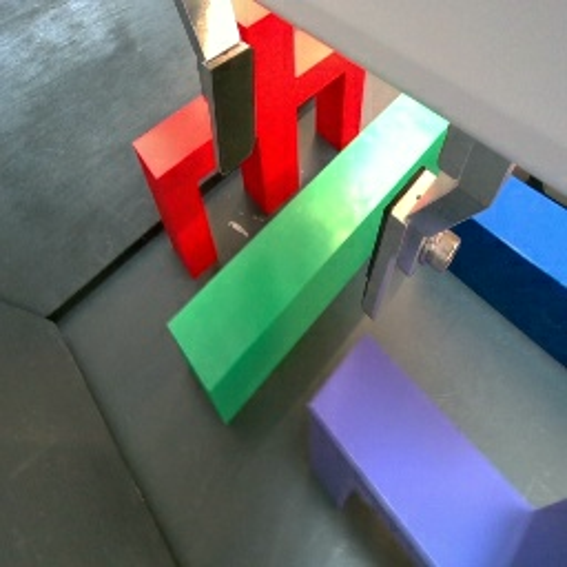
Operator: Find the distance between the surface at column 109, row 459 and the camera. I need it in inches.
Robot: roughly 6.7 inches
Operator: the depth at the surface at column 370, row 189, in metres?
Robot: roughly 0.201 metres
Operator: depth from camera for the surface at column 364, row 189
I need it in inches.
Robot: roughly 7.9 inches
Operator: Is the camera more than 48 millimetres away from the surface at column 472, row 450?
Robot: yes
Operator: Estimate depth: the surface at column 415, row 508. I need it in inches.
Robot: roughly 4.0 inches
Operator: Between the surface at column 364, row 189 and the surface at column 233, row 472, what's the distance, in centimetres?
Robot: roughly 13.7 centimetres
